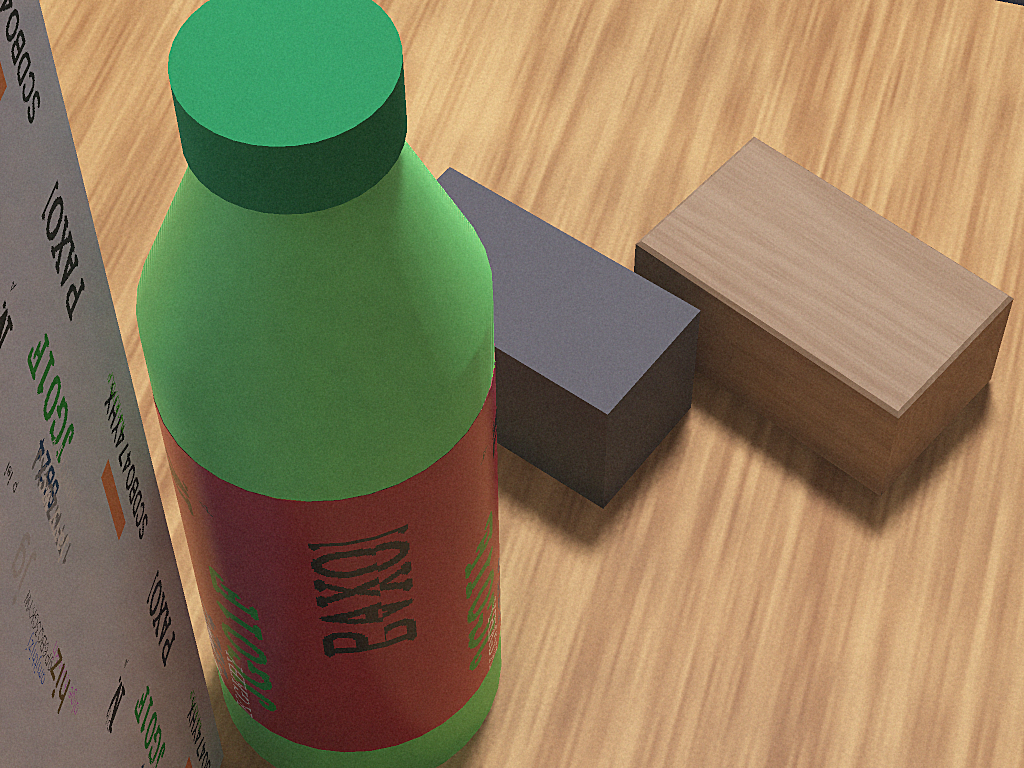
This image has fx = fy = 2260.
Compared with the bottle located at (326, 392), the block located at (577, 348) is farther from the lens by 0.111 metres.
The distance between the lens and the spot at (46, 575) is 0.289 metres.
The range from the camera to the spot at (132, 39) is 0.510 metres.
